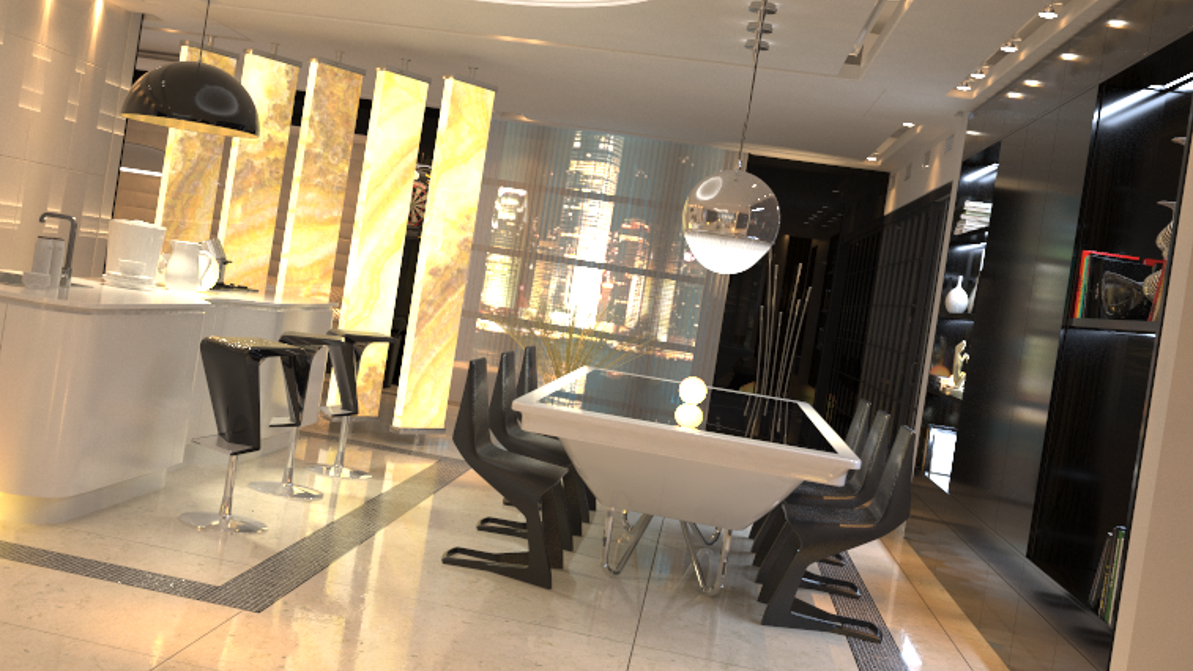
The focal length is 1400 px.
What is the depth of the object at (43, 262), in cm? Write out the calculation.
Edge pixels: (44, 236), (42, 289)
True size: about 21.6 cm
Size in the image = sqrt((44 - 42)^2 + (289 - 236)^2) = 53 px
Distance from the camera = focal length * true size / size in the image = 1400 * 21.6 / 53 = 570.6 cm
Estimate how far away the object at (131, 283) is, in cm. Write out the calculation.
Edge pixels: (102, 278), (155, 286)
True size: about 25.9 cm
Size in the image = sqrt((155 - 102)^2 + (286 - 278)^2) = 54 px
Distance from the camera = focal length * true size / size in the image = 1400 * 25.9 / 54 = 671.5 cm
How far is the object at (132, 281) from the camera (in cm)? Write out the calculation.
Edge pixels: (101, 278), (156, 284)
True size: about 26.4 cm
Size in the image = sqrt((156 - 101)^2 + (284 - 278)^2) = 55 px
Distance from the camera = focal length * true size / size in the image = 1400 * 26.4 / 55 = 672.0 cm
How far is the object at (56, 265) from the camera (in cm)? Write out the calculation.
Edge pixels: (57, 237), (55, 288)
True size: about 21.1 cm
Size in the image = sqrt((57 - 55)^2 + (288 - 237)^2) = 51 px
Distance from the camera = focal length * true size / size in the image = 1400 * 21.1 / 51 = 579.2 cm
